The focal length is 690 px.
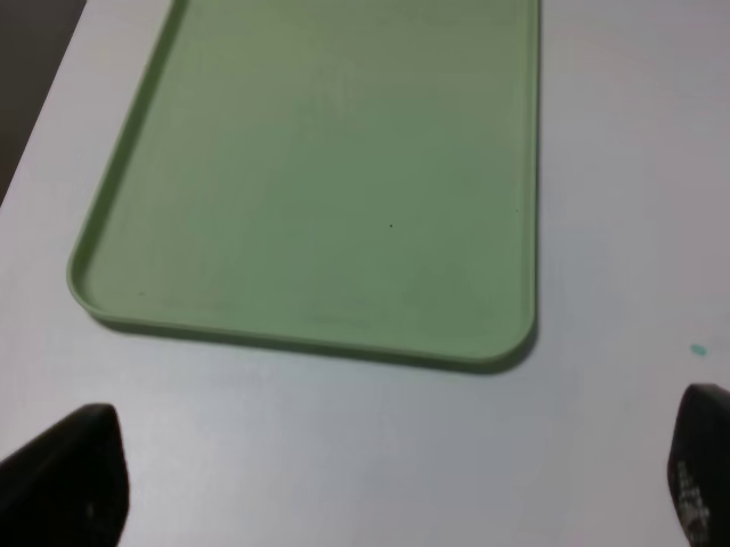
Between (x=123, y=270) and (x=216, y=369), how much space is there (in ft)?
0.28

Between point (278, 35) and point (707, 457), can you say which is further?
point (278, 35)

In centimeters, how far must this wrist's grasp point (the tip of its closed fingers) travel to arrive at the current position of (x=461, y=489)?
24.3

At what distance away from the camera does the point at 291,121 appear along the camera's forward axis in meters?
0.47

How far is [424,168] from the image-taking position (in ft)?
1.48

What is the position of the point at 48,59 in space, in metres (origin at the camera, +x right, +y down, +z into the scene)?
(-0.266, -0.180, 0.577)

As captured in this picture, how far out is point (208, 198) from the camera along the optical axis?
1.431 ft

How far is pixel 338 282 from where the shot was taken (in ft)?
1.33

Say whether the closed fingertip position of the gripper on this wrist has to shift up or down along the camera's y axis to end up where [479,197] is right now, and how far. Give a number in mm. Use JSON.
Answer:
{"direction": "up", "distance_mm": 81}

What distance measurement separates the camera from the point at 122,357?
0.38 meters

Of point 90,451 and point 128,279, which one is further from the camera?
point 128,279

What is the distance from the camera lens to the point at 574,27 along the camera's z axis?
522mm

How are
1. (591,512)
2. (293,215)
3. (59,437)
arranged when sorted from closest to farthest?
(59,437) → (591,512) → (293,215)

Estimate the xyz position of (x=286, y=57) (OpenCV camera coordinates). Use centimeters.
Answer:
(-6.0, -15.8, 49.9)

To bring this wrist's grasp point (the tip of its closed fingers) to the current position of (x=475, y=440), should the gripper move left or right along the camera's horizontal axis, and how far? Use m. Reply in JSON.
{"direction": "right", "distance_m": 0.051}

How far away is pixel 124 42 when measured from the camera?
50.6 centimetres

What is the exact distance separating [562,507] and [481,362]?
0.271 ft

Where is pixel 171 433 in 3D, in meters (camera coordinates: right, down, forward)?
(-0.104, 0.081, 0.363)

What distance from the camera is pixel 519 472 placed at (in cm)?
35.5

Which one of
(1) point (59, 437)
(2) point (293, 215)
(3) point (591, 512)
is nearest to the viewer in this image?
(1) point (59, 437)

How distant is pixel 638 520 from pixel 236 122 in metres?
0.34

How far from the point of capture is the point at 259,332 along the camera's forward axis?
0.39 metres

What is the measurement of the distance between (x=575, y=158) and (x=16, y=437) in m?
0.37

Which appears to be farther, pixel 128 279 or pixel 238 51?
pixel 238 51

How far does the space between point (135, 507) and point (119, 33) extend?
34.3 cm

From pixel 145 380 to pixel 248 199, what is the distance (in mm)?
128

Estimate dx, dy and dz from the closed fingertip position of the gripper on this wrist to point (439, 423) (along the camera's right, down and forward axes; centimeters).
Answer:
(3.3, 4.7, 24.3)
